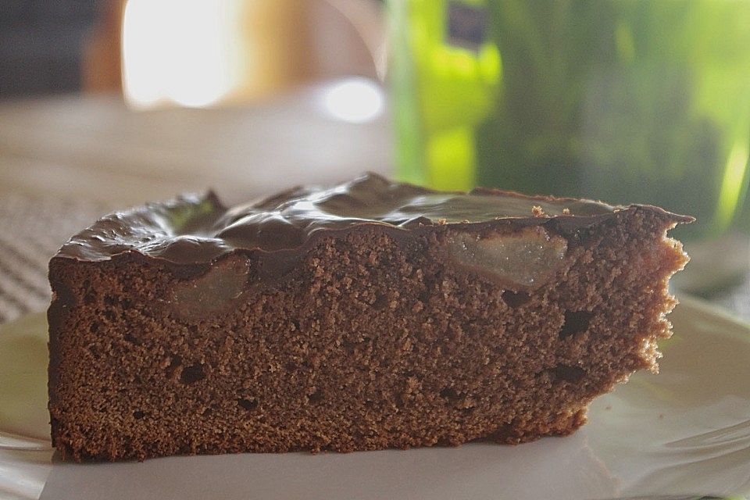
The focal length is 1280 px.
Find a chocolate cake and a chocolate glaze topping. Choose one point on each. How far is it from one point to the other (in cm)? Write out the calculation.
Chocolate cake: at (348, 319), depth ≈ 23.8 cm
Chocolate glaze topping: at (319, 216), depth ≈ 23.6 cm
Difference in the image plane ≈ 2.0 cm
Depth difference = 23.8 - 23.6 = 0.2 cm
Total distance = √(difference in the image plane² + depth difference²) = √(2.0² + 0.2²) = 2.0 cm
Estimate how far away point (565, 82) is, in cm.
28.5
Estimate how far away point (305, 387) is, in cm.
24.3
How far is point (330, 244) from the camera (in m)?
0.231
